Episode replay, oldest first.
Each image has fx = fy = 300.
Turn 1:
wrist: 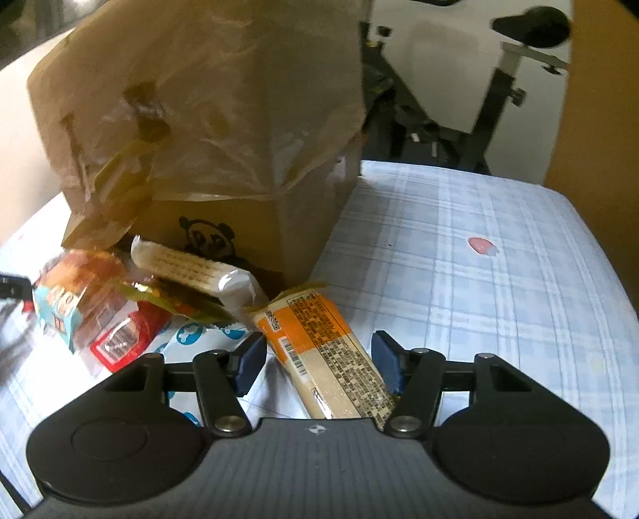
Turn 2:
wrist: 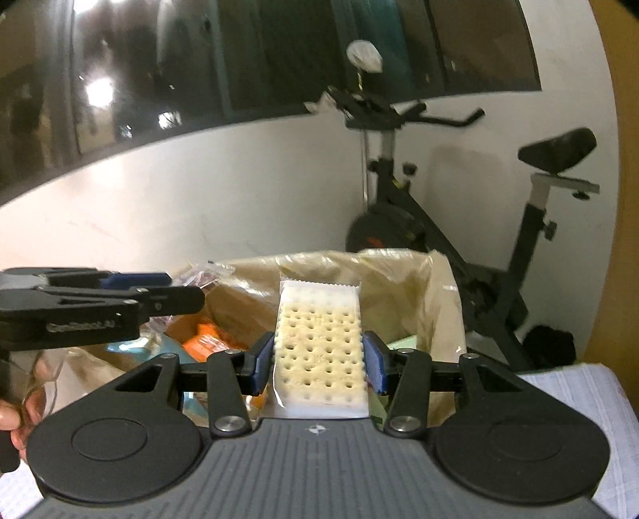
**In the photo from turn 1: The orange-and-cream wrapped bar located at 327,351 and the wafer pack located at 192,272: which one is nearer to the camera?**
orange-and-cream wrapped bar

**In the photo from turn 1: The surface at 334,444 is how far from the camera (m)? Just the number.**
0.052

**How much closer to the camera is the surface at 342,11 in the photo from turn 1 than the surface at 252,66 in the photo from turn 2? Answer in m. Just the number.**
0.970

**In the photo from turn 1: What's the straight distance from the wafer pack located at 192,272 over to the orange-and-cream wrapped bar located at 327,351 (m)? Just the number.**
0.095

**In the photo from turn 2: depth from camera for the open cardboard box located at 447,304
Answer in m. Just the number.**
0.182

